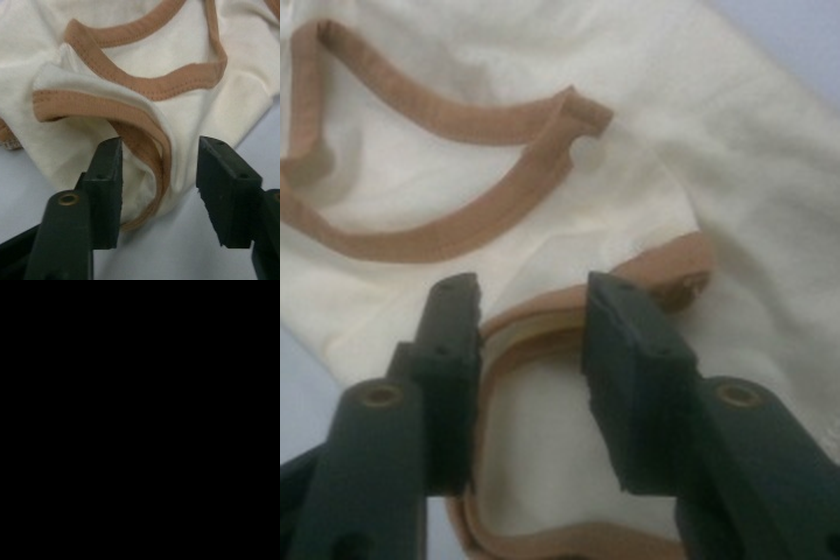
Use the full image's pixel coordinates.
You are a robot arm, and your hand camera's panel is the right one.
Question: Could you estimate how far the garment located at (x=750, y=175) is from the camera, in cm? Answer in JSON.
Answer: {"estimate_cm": 10.4}

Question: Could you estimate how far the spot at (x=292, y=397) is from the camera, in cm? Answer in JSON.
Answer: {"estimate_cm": 15.4}

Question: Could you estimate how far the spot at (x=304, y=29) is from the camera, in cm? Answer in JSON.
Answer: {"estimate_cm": 16.5}

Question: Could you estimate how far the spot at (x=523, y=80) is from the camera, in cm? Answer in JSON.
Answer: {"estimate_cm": 15.3}

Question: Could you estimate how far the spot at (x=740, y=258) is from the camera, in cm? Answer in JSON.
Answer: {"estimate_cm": 10.3}

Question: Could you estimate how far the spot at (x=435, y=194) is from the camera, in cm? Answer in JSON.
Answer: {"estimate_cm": 15.6}

